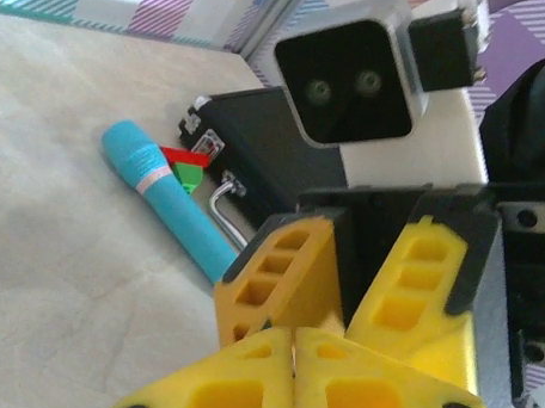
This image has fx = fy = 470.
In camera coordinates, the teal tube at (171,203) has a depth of 43.9 cm.
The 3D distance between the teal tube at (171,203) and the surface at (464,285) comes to 36.0 cm.
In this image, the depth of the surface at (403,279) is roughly 11.9 cm.
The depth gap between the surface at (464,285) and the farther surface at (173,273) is 32.0 cm.
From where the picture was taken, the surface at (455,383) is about 9.9 cm away.
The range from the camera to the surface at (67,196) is 41.1 cm.
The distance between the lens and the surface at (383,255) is 16.5 cm.
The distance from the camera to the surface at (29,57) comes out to 49.1 cm.
